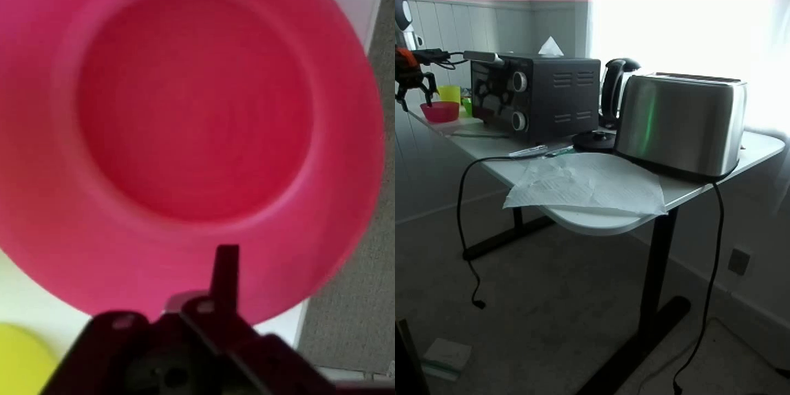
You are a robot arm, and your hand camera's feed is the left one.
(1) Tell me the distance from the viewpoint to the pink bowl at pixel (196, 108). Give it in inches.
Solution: ~7.1 in.
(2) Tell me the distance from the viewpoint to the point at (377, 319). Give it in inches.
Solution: ~42.7 in.
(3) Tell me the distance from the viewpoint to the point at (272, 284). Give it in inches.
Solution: ~6.9 in.
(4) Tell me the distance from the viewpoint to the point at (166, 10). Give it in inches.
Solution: ~6.7 in.
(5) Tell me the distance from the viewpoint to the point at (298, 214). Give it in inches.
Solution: ~7.0 in.
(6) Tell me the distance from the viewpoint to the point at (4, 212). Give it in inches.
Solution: ~7.4 in.
